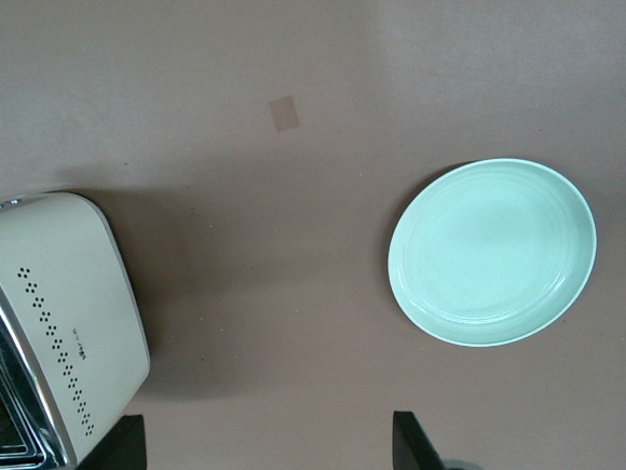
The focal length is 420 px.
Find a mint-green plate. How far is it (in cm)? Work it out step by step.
Pixel: (494, 243)
Edge pixels: (397, 300), (586, 205)
Span in pixels = √((586 - 397)² + (300 - 205)²) = 212 px
Actual span ≈ 19.9 cm
Distance from the camera = focal length × actual span / span in pixels = 420 × 19.9 / 212 = 39.4 cm
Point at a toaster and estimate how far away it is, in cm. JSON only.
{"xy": [49, 351], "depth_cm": 34.1}
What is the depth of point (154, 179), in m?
0.442
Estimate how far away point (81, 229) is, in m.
0.408
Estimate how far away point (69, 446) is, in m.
0.358
